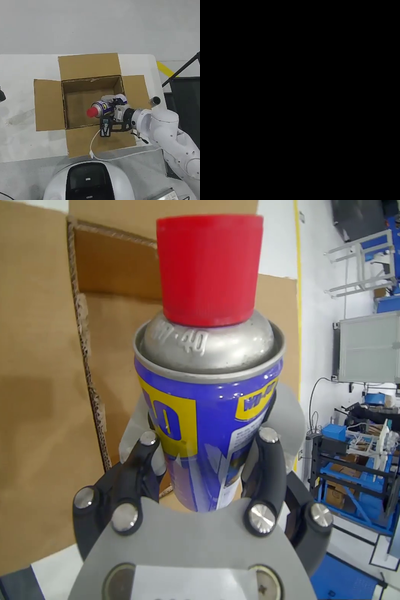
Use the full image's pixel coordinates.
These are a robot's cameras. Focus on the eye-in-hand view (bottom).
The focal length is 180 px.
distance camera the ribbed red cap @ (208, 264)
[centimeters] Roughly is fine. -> 5 centimeters
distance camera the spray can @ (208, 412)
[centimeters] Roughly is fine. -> 7 centimeters
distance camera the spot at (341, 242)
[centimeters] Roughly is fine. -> 269 centimeters
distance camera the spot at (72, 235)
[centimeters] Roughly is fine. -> 14 centimeters
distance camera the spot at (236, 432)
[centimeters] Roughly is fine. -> 8 centimeters
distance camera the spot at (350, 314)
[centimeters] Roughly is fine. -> 315 centimeters
